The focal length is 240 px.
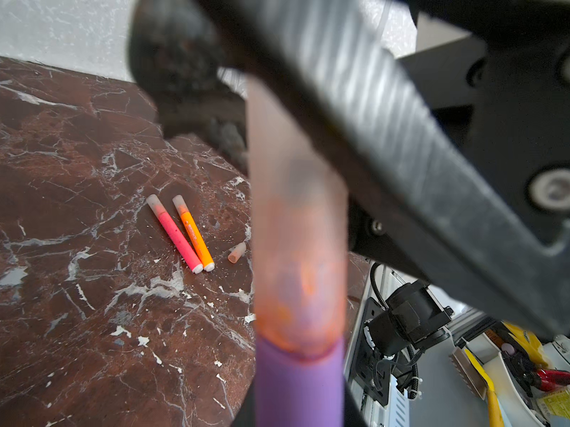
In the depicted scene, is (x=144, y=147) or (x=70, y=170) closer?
(x=70, y=170)

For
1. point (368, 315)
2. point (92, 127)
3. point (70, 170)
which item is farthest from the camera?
point (368, 315)

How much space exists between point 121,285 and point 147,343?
0.225ft

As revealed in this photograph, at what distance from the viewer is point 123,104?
510 millimetres

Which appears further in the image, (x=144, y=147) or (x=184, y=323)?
(x=144, y=147)

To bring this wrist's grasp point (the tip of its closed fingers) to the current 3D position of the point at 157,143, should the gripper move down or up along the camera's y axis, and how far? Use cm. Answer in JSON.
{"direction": "up", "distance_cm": 17.9}

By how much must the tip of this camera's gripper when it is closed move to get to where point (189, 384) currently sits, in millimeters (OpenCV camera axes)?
(-101, 112, 156)

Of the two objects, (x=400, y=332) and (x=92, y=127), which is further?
(x=92, y=127)

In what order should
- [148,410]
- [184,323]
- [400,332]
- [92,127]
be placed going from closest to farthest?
[148,410] → [184,323] → [400,332] → [92,127]

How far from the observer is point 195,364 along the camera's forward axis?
265mm

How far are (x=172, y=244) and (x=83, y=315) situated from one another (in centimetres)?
12.3

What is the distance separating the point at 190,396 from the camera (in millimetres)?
245

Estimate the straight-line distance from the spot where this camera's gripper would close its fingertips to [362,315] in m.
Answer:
0.434

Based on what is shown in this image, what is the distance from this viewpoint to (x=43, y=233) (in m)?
0.272

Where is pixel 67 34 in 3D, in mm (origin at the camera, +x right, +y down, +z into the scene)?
(-409, -318, 482)

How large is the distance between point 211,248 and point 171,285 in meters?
0.086

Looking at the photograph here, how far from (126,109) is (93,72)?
126 mm

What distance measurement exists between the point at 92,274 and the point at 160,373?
0.123 metres

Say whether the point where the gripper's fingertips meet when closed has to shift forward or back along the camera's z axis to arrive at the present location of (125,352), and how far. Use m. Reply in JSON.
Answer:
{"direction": "forward", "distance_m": 0.147}

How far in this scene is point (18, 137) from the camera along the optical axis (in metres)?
0.331

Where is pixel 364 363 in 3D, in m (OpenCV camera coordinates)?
(0.129, 0.224, 0.378)

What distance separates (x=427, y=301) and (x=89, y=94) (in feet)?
2.228

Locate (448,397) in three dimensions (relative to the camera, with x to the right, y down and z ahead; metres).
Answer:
(0.321, 0.337, 0.449)

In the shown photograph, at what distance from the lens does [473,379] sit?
511 millimetres

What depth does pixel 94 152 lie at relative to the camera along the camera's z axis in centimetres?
38.6

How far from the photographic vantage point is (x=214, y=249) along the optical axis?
15.24 inches

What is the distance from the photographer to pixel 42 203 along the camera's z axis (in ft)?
0.962
